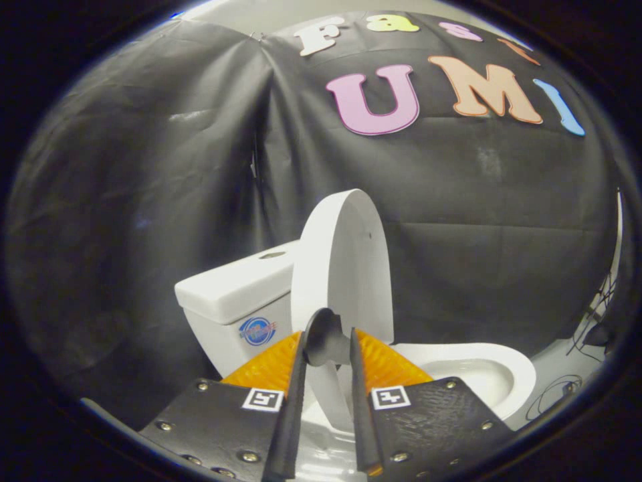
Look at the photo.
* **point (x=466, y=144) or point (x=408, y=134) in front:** point (x=466, y=144)
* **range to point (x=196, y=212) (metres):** 0.478
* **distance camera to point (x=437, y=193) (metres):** 0.488
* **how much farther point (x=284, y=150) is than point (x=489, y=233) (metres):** 0.228
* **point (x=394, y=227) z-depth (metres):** 0.562
